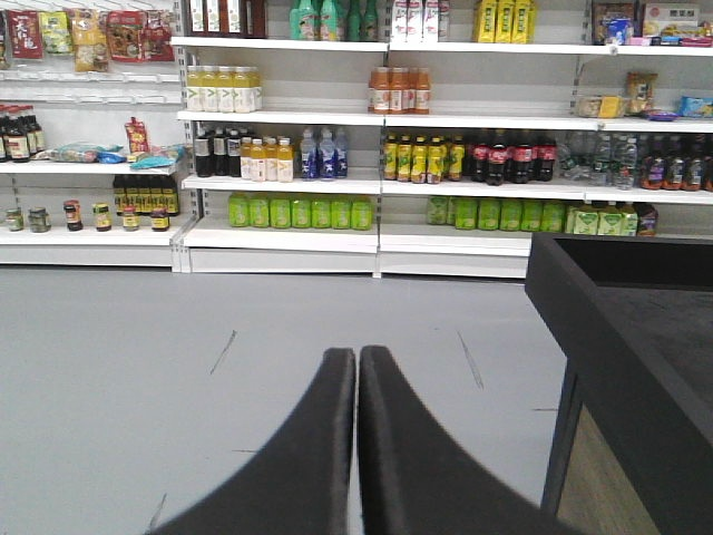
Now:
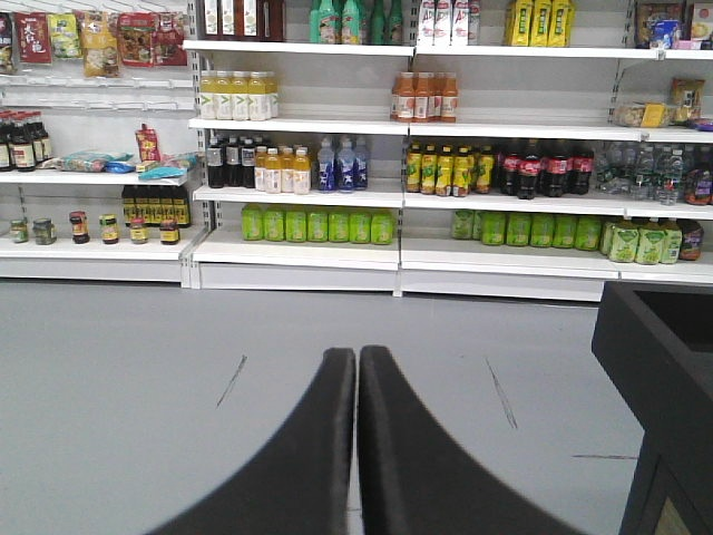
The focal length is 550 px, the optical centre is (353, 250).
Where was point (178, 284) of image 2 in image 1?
[169, 269]
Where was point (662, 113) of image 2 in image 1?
[617, 104]
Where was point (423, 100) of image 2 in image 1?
[398, 94]
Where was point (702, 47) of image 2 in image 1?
[651, 43]
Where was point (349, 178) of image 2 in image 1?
[330, 167]
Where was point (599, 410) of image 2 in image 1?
[557, 372]
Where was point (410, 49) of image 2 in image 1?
[385, 45]
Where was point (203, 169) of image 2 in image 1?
[190, 160]
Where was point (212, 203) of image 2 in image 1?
[200, 191]
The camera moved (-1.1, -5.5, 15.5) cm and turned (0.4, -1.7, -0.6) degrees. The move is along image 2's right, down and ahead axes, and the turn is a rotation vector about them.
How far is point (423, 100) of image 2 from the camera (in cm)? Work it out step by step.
In image 1: (398, 94)
Lens distortion: small
With the camera's turn undone = (398, 94) rotated by (-0.4, 1.7, 0.6) degrees = (416, 98)
Disparity in x = 416 - 423 = -7 px, too small to triangulate
Estimated depth ≈ 224.3 cm
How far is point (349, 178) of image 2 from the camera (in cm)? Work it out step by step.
In image 1: (330, 167)
Lens distortion: small
With the camera's turn undone = (330, 167) rotated by (-0.4, 1.7, 0.6) degrees = (347, 171)
Disparity in y = 171 - 178 = -7 px, too small to triangulate
Estimated depth ≈ 232.0 cm
